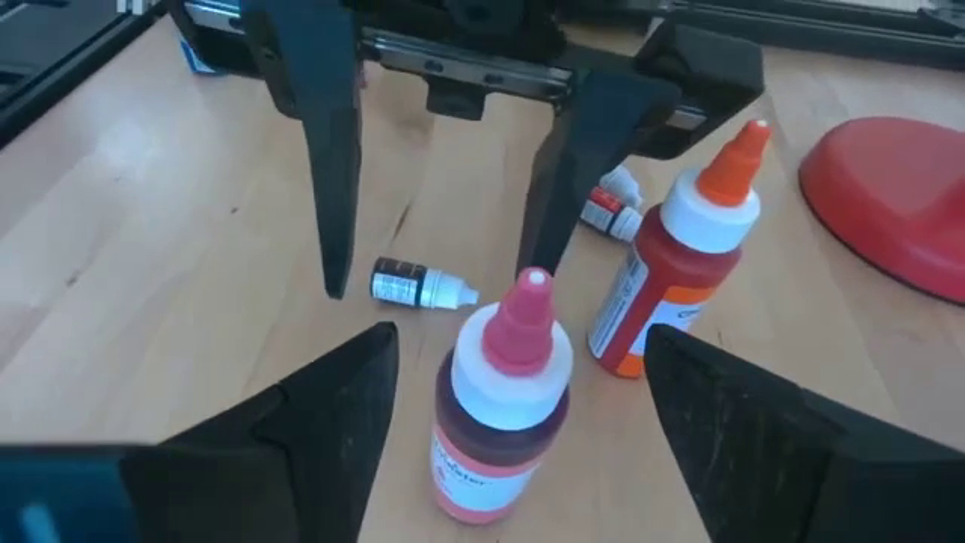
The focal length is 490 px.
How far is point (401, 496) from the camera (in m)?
0.175
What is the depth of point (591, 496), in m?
0.181
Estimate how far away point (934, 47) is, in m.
0.433
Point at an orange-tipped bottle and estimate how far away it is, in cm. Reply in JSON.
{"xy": [679, 257], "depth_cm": 15.9}
